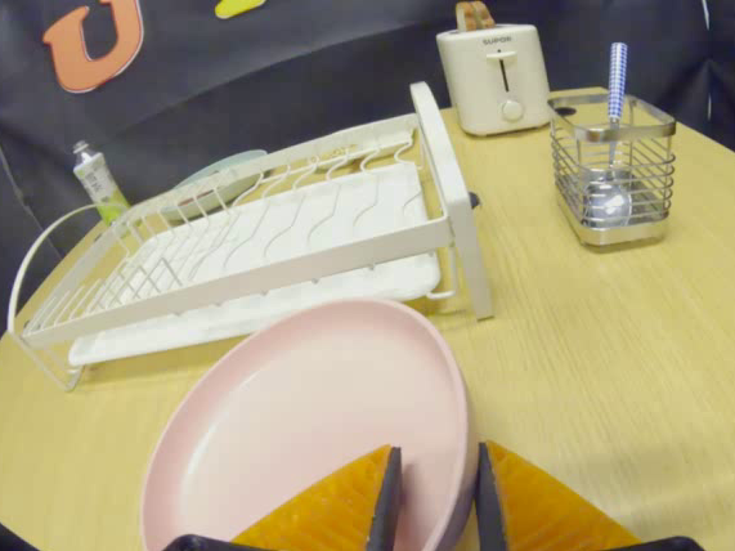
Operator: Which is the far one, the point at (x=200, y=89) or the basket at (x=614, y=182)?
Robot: The point at (x=200, y=89) is further away.
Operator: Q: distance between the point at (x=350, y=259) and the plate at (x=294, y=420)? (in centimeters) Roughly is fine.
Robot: Somewhere around 10 cm.
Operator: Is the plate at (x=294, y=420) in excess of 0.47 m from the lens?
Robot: no
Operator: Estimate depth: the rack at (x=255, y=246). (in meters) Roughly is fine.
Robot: Roughly 0.41 m.
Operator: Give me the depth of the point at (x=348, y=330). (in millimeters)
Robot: About 221 mm from the camera.
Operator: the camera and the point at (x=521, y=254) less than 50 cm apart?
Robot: yes
